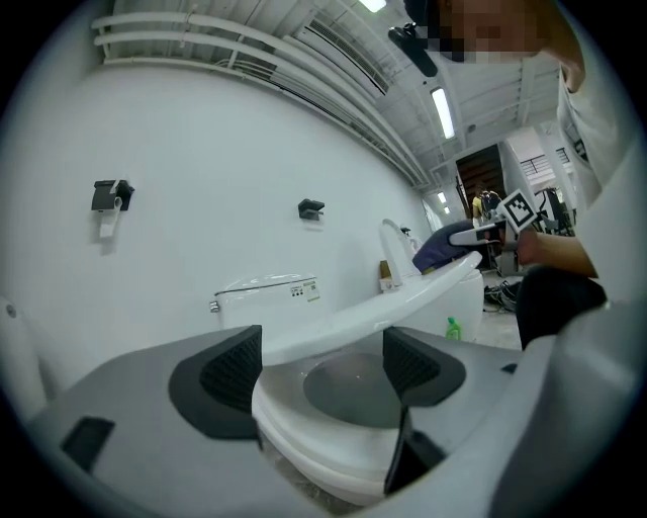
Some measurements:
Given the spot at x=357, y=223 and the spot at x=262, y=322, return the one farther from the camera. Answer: the spot at x=357, y=223
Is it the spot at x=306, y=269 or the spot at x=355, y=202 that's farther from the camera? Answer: the spot at x=355, y=202
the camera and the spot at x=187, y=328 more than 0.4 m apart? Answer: yes
